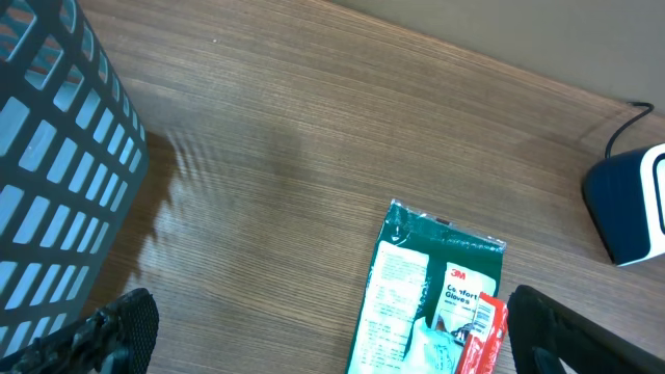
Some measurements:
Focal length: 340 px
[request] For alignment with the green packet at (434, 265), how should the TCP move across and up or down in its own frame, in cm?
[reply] 10.4 centimetres right and 14.9 centimetres down
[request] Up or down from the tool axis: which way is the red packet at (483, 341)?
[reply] Down
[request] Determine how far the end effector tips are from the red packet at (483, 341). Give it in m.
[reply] 0.300 metres
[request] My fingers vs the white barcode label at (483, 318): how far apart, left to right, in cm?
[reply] 15.1 centimetres right
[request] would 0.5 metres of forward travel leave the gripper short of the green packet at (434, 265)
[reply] No
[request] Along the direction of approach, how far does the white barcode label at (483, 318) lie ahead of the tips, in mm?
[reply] 173 millimetres
